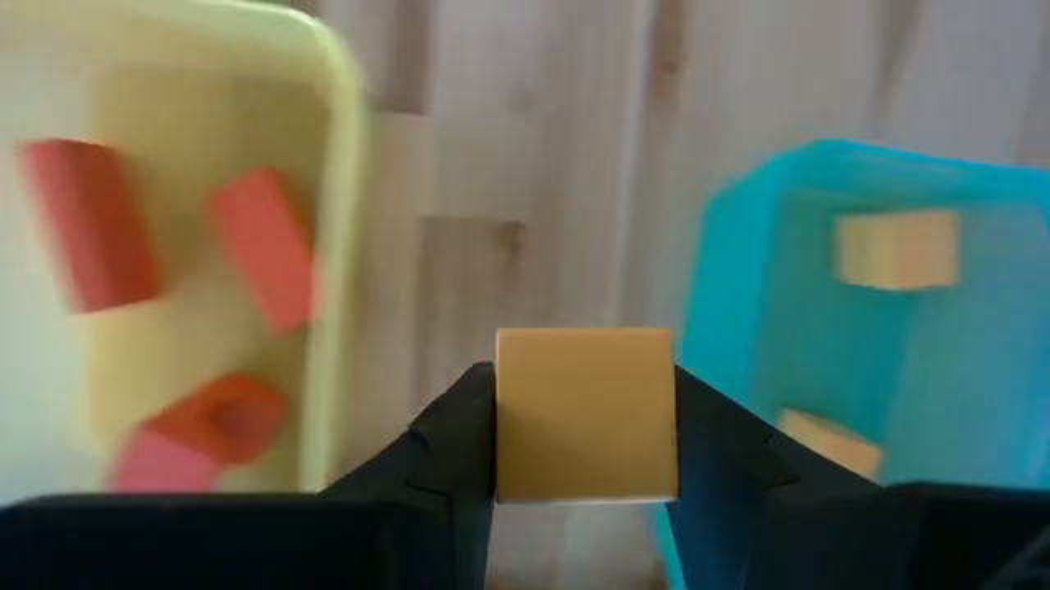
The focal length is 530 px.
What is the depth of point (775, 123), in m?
0.230
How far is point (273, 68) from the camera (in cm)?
20.6
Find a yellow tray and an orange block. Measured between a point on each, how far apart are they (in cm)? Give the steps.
Yellow tray: at (205, 84), depth ~ 20.7 cm
Orange block: at (256, 222), depth ~ 19.0 cm
Offset in the image plane ~ 6.4 cm
Depth offset = 20.7 - 19.0 = 1.7 cm
Distance = sqrt(offset in the image plane**2 + depth offset**2) = sqrt(6.4**2 + 1.7**2) = 6.6 cm
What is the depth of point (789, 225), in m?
0.237
